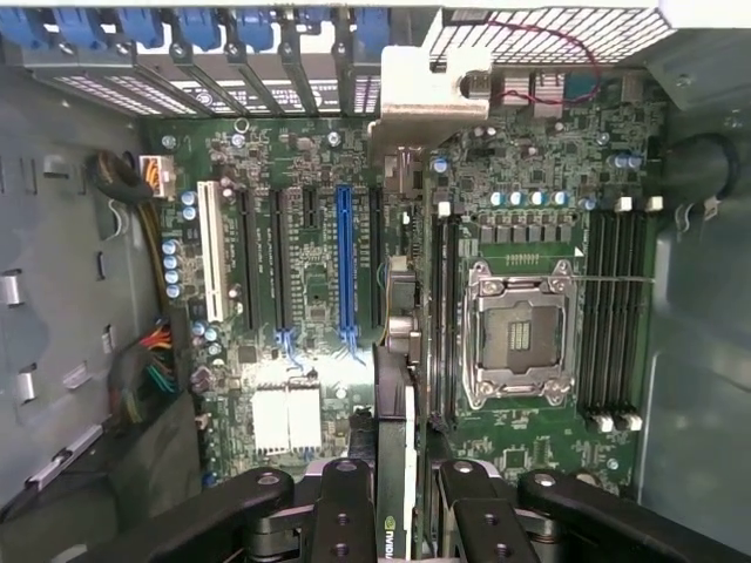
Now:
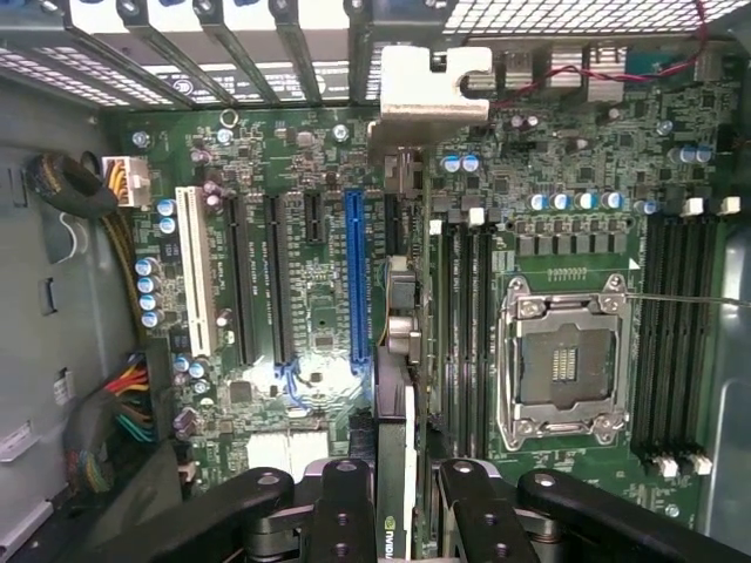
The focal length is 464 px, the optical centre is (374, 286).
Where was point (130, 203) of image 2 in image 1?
[161, 194]
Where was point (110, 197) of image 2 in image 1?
[148, 188]
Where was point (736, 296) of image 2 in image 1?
[664, 280]
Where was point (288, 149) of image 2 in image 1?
[289, 152]
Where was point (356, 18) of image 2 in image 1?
[340, 60]
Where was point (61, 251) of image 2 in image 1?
[108, 231]
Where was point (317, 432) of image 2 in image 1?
[310, 389]
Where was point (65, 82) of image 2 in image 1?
[116, 98]
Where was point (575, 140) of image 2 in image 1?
[528, 147]
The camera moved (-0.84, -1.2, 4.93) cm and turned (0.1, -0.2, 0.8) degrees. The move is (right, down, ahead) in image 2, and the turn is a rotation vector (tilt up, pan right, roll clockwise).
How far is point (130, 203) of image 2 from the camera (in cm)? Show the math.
Same point in image 1: (161, 194)
Lens distortion: small
Without the rotation = (161, 194) rotated by (-0.1, 0.2, -0.8) degrees = (162, 198)
Parallax in x = 162 - 130 = 32 px
Pixels from centre = 162 - 374 = -212 px
Depth = (focal length * move right - pixels from centre * move ahead) / parallax = (464 * (-0.84) - (-212) * 4.93) / 32 = (-389.76 - (-1045.16)) / 32 = 655.4 / 32 = 20.5 cm
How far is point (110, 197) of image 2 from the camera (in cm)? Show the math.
Same point in image 1: (148, 188)
Lens distortion: small
Without the rotation = (148, 188) rotated by (-0.1, 0.2, -0.8) degrees = (149, 192)
Parallax in x = 149 - 110 = 39 px
Pixels from centre = 149 - 374 = -225 px
Depth = (focal length * move right - pixels from centre * move ahead) / parallax = (464 * (-0.84) - (-225) * 4.93) / 39 = (-389.76 - (-1109.25)) / 39 = 719.49 / 39 = 18.4 cm
